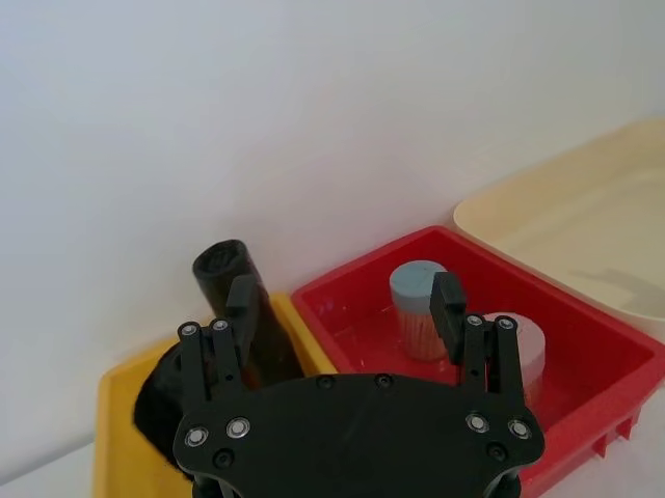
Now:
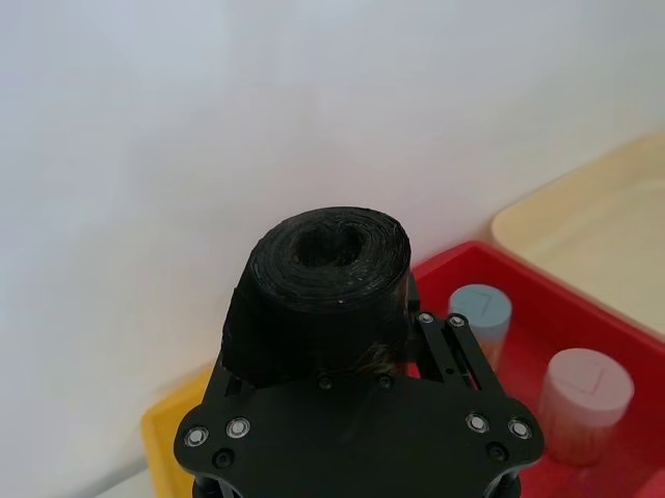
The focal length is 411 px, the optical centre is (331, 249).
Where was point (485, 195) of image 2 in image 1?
[444, 182]
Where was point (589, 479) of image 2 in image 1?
hidden
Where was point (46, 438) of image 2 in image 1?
[11, 392]
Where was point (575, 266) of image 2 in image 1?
[549, 252]
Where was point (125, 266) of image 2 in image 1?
[72, 233]
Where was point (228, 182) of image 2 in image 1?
[164, 161]
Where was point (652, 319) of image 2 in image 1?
[620, 298]
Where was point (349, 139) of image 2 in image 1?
[283, 124]
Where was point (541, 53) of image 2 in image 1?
[485, 41]
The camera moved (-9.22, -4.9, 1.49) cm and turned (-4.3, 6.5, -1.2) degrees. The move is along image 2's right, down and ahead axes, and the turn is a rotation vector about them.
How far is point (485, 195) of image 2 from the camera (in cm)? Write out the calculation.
In image 1: (444, 182)
Lens distortion: small
With the camera's turn undone = (444, 182) rotated by (4.3, -6.5, 1.2) degrees = (398, 154)
Shift in x = 398 - 485 = -87 px
Pixels from centre = 398 - 331 = 67 px
Depth = (focal length * move right - pixels from centre * move ahead) / shift = (411 * (-9.22) - 67 * 1.49) / (-87) = (-3789.42 - 99.83) / (-87) = -3889.25 / (-87) = 44.7 cm
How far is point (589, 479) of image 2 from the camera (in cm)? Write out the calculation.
In image 1: hidden, so can't triangulate
Estimated depth ≈ 30.4 cm
